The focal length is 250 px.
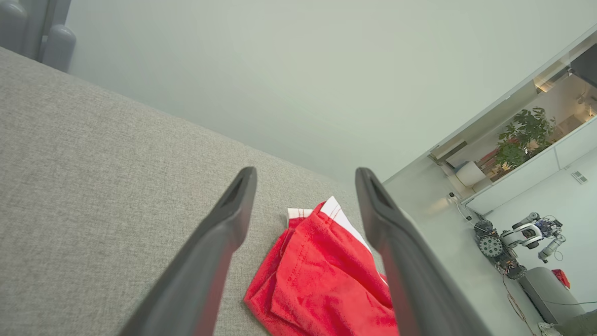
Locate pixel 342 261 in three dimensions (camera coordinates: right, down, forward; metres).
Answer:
(0.040, 0.085, 0.226)

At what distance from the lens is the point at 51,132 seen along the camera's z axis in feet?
0.54

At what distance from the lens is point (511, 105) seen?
3308mm

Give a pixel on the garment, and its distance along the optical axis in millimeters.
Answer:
(323, 282), 202 millimeters

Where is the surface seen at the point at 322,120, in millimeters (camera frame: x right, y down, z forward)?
(60, -121, 633)

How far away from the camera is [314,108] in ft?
1.97

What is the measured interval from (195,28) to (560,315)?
3321 mm

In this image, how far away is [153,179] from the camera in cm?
19.5

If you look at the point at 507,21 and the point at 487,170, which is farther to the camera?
the point at 487,170

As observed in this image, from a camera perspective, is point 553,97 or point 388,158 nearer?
point 388,158

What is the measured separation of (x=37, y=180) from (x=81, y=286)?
7.1 cm

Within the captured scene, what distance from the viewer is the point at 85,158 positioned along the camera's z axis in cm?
16.9

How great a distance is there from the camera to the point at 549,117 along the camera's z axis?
3.42 m

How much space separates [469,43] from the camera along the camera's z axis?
1.806 ft

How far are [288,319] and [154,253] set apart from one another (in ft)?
0.33

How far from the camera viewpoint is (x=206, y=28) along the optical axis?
0.43 meters

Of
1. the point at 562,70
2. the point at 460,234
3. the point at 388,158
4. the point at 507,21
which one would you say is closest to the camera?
the point at 507,21

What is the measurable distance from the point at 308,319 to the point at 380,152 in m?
0.65
